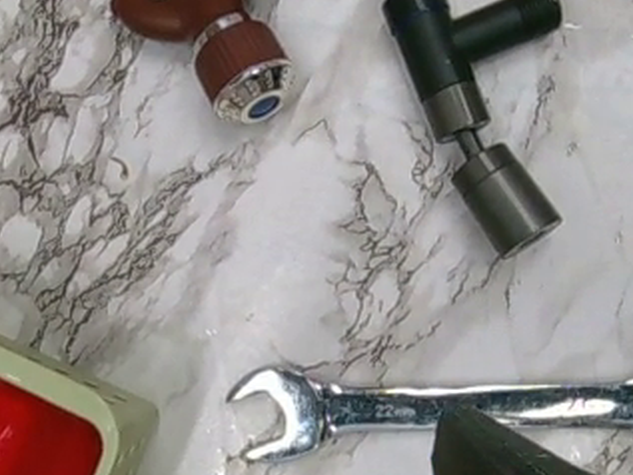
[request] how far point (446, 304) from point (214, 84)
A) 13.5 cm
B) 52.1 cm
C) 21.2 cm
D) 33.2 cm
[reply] A
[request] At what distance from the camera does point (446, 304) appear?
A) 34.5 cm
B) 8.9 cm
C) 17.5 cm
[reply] A
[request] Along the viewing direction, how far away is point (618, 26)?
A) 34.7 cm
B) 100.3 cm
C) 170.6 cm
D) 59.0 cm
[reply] A
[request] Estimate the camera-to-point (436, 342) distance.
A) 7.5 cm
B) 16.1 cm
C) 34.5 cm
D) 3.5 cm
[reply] C
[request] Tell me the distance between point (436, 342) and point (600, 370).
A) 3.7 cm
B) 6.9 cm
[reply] B
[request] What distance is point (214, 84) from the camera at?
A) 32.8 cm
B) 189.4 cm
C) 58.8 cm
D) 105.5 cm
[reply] A
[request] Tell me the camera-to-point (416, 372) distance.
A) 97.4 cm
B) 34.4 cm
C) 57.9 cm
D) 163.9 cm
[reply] B
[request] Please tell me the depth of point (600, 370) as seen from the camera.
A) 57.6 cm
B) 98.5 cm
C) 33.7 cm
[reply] C
